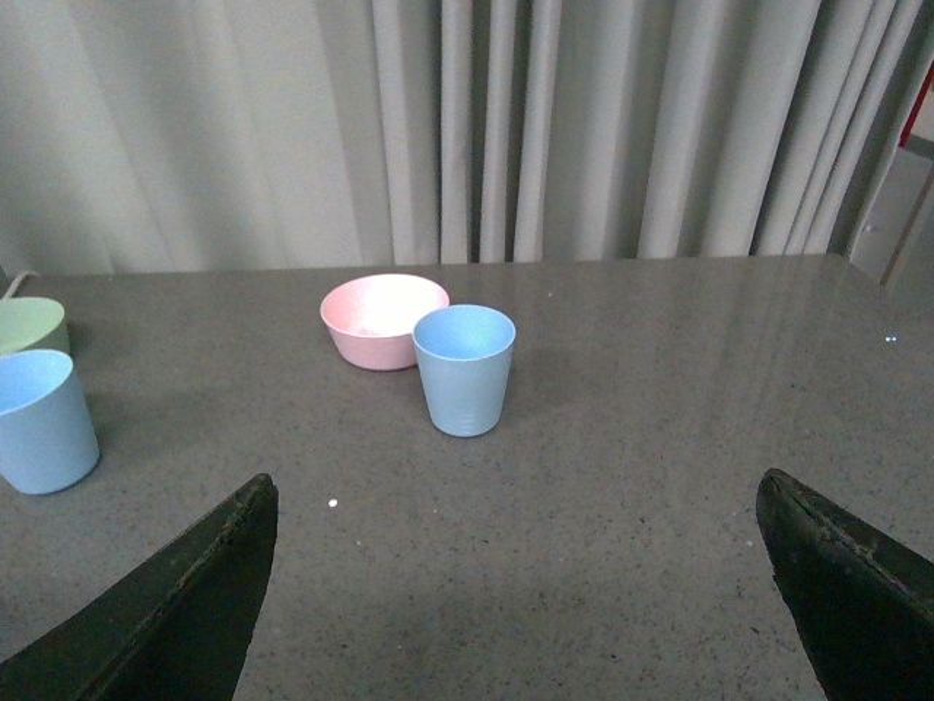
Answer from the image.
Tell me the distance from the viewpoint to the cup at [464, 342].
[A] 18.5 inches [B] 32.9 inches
A
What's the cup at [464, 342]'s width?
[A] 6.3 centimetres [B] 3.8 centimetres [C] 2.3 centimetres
A
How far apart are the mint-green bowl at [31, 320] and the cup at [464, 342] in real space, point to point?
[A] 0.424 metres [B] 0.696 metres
A
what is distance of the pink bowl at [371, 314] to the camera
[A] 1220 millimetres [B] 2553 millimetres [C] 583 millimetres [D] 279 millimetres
C
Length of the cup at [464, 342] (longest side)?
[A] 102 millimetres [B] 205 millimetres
A
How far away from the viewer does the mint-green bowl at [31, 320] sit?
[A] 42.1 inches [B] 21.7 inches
B
